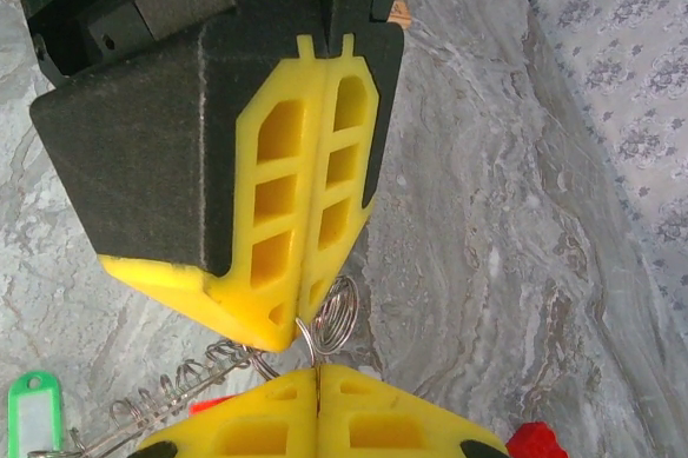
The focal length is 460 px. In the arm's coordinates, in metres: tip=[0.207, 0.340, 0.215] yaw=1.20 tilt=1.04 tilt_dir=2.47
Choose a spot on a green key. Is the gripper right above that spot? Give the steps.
Green key: pixel (32, 415)
Spot straight below the gripper: (155, 449)
Gap right in the image ≈ -0.062 m
Gap up in the image ≈ 0.014 m
Image right, in the arm's axes = (cos(yaw), sin(yaw)) = (cos(1.20), sin(1.20)) = (0.362, 0.932)
Image up, in the arm's axes = (-sin(yaw), cos(yaw)) = (-0.932, 0.362)
Move = gap right × image right + gap up × image up = -0.062 × (0.362, 0.932) + 0.014 × (-0.932, 0.362) = (-0.035, -0.053) m
New position = tip + move = (0.207, 0.340) + (-0.035, -0.053) = (0.172, 0.287) m
Length of the move = √((-0.035)² + (-0.053)²) = 0.064 m
Lined up (within 0.02 m)? 0.064 ≥ 0.02, so no
